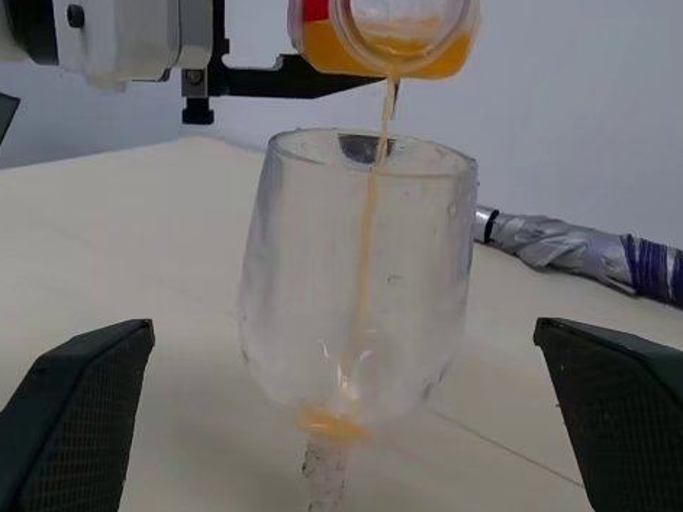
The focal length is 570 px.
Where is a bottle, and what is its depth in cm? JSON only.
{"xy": [383, 6], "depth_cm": 16.5}
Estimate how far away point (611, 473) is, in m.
0.080
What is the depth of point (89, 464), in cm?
7.2
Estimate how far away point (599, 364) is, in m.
0.083
